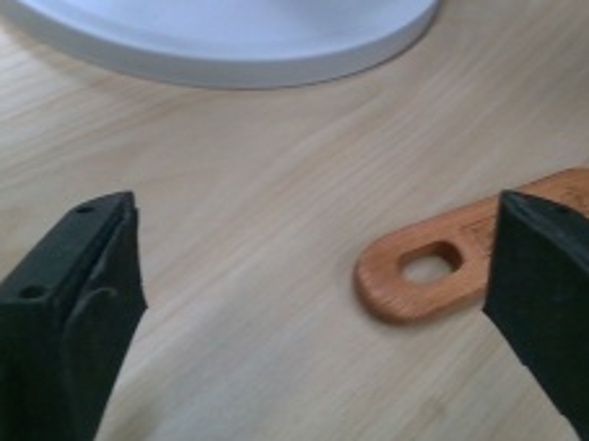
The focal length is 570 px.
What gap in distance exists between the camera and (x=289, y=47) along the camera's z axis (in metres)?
0.190

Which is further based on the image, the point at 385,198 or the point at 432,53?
the point at 432,53

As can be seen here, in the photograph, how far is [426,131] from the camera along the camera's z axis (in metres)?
0.195

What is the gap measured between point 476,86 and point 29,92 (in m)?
0.158

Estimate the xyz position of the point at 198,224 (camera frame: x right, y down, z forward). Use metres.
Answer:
(-0.027, 0.001, 0.156)

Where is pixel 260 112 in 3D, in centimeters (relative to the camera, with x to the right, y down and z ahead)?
(-1.1, -3.6, 18.5)

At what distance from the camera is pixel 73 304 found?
7.0cm

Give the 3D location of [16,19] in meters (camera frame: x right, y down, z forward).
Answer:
(-0.097, -0.070, 0.186)

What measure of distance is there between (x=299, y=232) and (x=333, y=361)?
0.038 metres

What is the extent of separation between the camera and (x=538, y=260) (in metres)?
0.089

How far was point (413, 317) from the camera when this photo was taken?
0.470ft

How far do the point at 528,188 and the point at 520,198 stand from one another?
0.086m

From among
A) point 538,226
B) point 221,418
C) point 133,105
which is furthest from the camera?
point 133,105

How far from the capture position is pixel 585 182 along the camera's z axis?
0.183m

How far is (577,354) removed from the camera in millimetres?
80

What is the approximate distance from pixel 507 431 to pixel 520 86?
135mm

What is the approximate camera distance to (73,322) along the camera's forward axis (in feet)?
0.222

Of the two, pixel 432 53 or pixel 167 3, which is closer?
pixel 167 3

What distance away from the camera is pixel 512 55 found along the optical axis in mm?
231

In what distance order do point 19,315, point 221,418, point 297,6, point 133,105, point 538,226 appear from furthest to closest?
point 297,6 → point 133,105 → point 221,418 → point 538,226 → point 19,315

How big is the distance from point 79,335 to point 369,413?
0.277ft

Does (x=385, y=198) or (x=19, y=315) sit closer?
(x=19, y=315)

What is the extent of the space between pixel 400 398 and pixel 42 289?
97 mm
